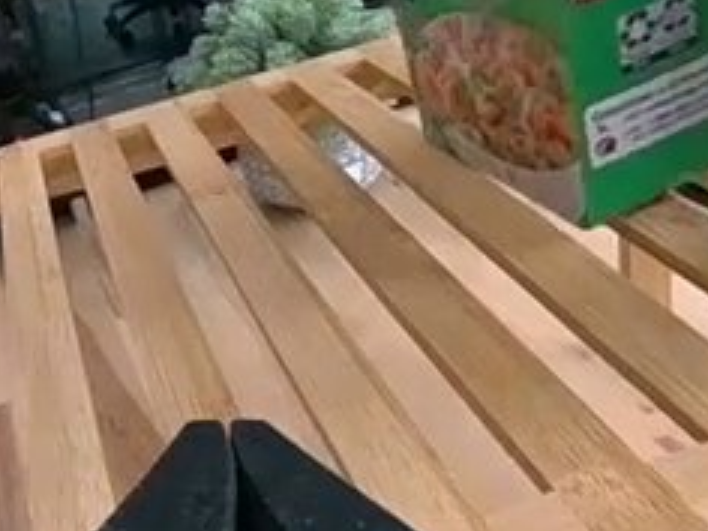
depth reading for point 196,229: 268 millimetres
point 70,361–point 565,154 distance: 113 millimetres
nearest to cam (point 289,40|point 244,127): Point 244,127
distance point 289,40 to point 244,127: 285 millimetres
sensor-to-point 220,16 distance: 612 millimetres
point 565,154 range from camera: 216 millimetres
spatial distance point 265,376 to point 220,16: 457 millimetres
